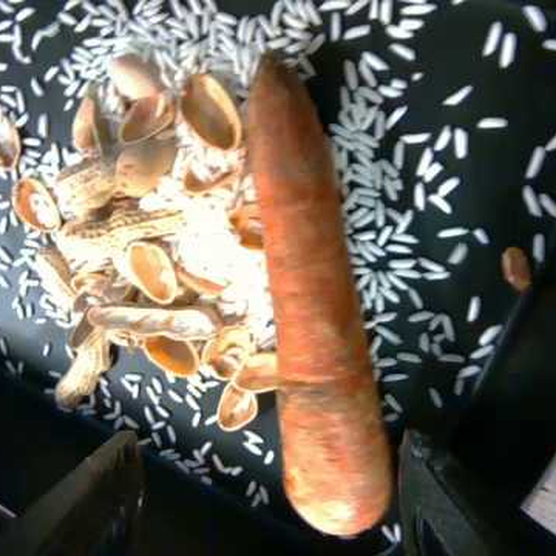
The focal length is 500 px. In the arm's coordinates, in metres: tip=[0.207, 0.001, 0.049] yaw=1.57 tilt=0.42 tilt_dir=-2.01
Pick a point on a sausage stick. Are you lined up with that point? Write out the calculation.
Sausage stick: pixel (337, 453)
Where the gripper would land: (321, 381)
Gap right in the picture ~ 0.006 m
Gap up in the picture ~ -0.018 m
Picture right, in the arm's axes = (cos(yaw), sin(yaw)) = (cos(1.57), sin(1.57)) = (0.001, 1.000)
Picture up, in the arm's axes = (-sin(yaw), cos(yaw)) = (-1.000, 0.001)
Move = gap right * picture right + gap up * picture up = 0.006 * (0.001, 1.000) + (-0.018) * (-1.000, 0.001) = (0.018, 0.006) m
Target = tip + move = (0.207, 0.001) + (0.018, 0.006) = (0.225, 0.007) m
Distance to move = sqrt(0.018**2 + 0.006**2) = 0.019 m
Lined up (within 0.02 m)? 0.019 < 0.02, so yes
